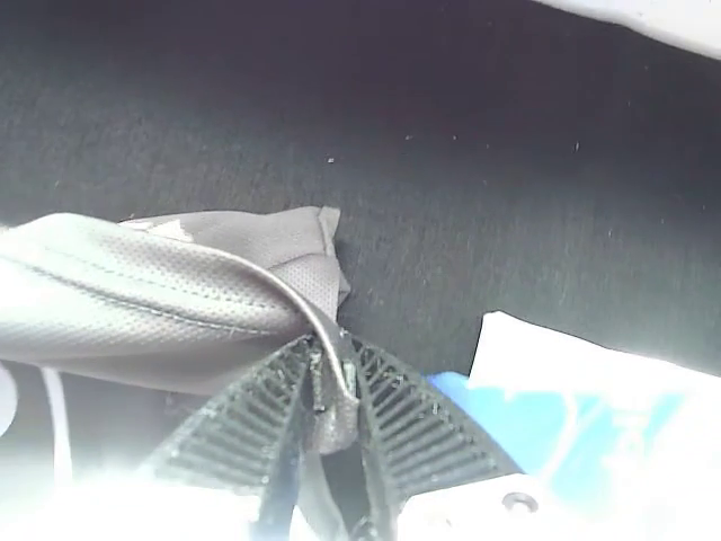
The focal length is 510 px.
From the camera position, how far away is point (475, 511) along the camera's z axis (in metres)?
0.07

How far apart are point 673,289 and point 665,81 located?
4.38 inches

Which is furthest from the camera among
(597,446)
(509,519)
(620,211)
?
(620,211)

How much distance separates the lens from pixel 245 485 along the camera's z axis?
83 millimetres

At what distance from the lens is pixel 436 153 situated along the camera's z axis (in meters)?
0.25

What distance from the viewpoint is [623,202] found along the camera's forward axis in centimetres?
25.5

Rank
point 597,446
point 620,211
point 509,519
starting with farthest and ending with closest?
point 620,211, point 597,446, point 509,519

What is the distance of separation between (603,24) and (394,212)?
15.7 cm

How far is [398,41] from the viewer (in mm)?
262

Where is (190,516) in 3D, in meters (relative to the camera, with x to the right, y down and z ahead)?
(-0.024, 0.036, 0.073)

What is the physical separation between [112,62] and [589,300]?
254 mm

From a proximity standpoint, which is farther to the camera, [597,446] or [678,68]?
[678,68]

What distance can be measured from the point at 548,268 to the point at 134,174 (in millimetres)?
198

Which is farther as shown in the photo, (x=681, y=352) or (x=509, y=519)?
(x=681, y=352)

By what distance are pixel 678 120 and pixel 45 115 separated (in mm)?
312

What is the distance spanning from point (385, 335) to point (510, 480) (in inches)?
6.00

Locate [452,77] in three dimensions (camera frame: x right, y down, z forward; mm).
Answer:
(49, -95, 260)

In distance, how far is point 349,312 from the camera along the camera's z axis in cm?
23.2

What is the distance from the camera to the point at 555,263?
246 millimetres

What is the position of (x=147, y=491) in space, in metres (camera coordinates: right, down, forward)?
(-0.032, 0.035, 0.078)

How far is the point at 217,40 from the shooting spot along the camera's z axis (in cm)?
25.3

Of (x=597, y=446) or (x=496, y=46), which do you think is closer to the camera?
(x=597, y=446)

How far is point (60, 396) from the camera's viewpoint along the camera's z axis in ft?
0.67
